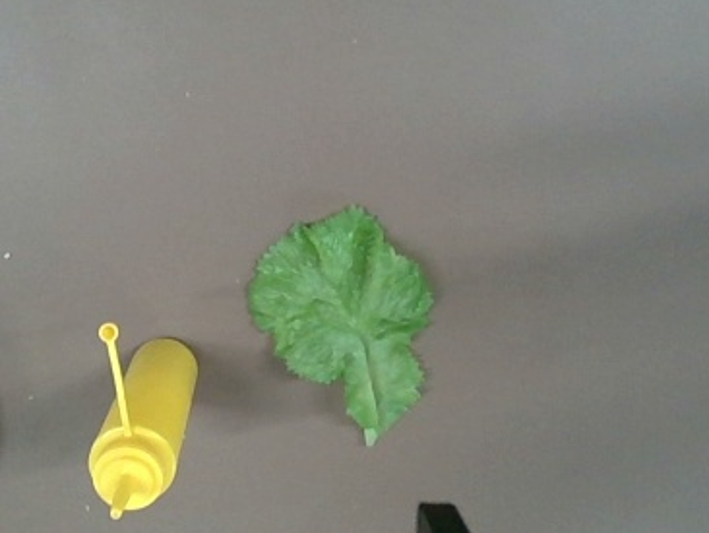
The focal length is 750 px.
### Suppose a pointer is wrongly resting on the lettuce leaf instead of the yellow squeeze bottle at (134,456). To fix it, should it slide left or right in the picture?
Left

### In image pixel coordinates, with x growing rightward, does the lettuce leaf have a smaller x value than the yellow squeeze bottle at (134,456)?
No

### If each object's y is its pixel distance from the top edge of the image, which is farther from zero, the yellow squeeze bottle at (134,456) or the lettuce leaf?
The yellow squeeze bottle

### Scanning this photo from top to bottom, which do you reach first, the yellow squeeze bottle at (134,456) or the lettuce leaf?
The lettuce leaf

